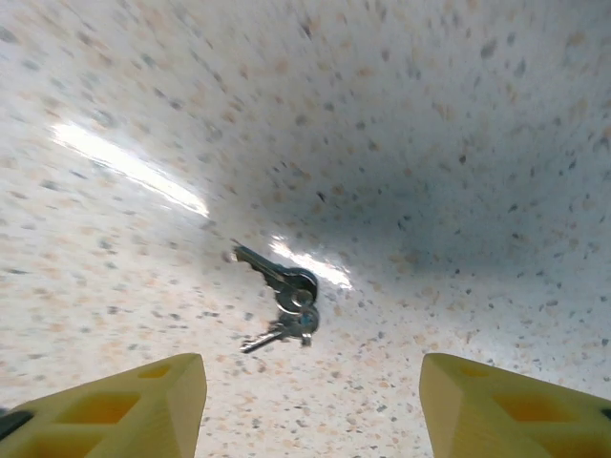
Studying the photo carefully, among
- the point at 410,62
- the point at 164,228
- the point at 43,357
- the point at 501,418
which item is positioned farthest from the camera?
the point at 43,357

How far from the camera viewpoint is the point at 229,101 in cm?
10.0

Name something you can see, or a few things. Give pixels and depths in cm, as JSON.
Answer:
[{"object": "keys", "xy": [282, 301], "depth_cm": 12.3}]

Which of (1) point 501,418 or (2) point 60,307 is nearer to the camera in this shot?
(1) point 501,418

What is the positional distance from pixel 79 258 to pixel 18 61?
0.06 metres

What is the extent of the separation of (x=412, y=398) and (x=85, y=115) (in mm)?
142

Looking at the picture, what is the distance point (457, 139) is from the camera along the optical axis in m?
0.10

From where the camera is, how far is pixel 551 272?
0.380 feet

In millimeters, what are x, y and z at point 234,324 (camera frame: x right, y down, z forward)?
(-25, 31, 128)

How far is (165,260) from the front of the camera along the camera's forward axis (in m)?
0.12

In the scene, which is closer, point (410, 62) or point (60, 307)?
point (410, 62)

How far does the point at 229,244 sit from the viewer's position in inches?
4.57

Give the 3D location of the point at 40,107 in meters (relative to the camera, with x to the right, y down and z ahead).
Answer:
(-0.074, -0.035, 0.102)

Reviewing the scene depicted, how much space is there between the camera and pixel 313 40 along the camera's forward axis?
9.4cm

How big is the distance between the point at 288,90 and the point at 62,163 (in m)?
0.07

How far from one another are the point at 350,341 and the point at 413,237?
0.140 ft

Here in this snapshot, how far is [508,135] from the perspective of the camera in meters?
0.10

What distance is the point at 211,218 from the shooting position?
0.371ft
